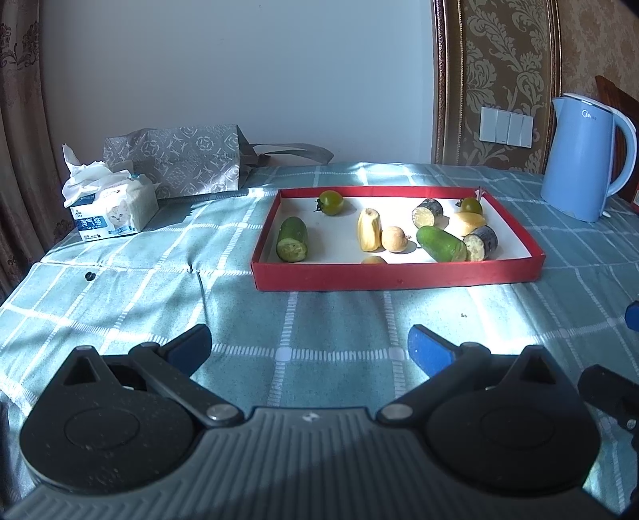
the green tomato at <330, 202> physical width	0.036 metres
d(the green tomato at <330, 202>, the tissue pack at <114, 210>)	0.327 metres
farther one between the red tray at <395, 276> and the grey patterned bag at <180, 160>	the grey patterned bag
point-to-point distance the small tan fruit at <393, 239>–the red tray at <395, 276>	0.063 metres
